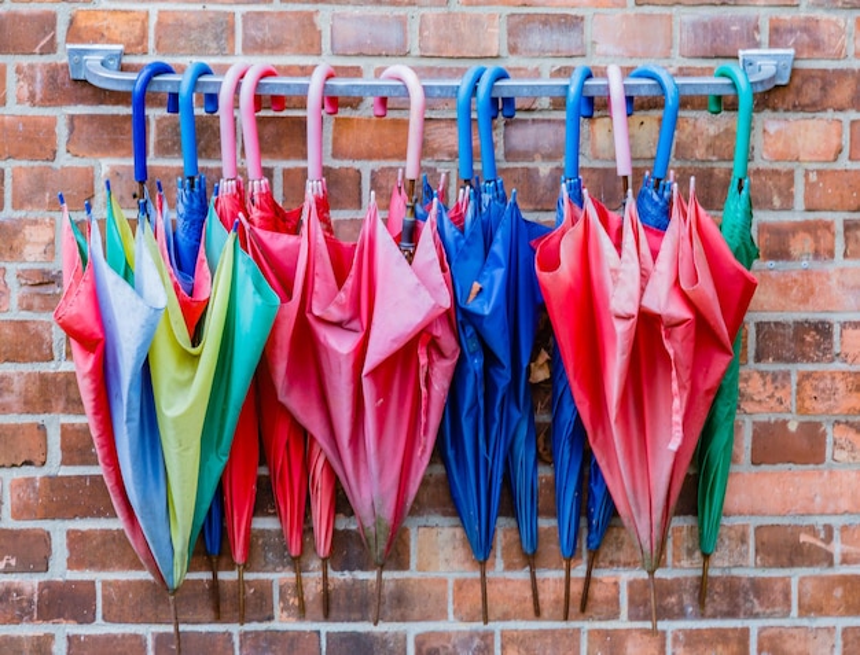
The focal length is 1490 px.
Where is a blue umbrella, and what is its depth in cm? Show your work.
Location: (476, 364)
Edge pixels: (476, 67), (484, 619)
Span in pixels = √((484 - 476)² + (619 - 67)²) = 552 px
Real span ≈ 70.5 cm
Distance from the camera = focal length × real span / span in pixels = 1490 × 70.5 / 552 = 190.3 cm
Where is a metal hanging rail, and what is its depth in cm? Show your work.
Location: (209, 84)
Edge pixels: (72, 78), (786, 78)
Span in pixels = 786 - 72 = 714 px
Real span ≈ 92.1 cm
Distance from the camera = focal length × real span / span in pixels = 1490 × 92.1 / 714 = 192.2 cm
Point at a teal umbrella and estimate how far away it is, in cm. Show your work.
Location: (726, 394)
Edge pixels: (701, 604), (742, 69)
Span in pixels = √((742 - 701)² + (604 - 69)²) = 537 px
Real span ≈ 69.9 cm
Distance from the camera = focal length × real span / span in pixels = 1490 × 69.9 / 537 = 193.9 cm
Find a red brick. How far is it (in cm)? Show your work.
Location: (186, 602)
Edge pixels: (102, 602), (271, 602)
Span in pixels = 271 - 102 = 169 px
Real span ≈ 22.7 cm
Distance from the camera = focal length × real span / span in pixels = 1490 × 22.7 / 169 = 200.1 cm
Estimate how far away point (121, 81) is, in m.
1.93
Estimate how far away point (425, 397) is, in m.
1.86
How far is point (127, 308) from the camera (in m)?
1.80
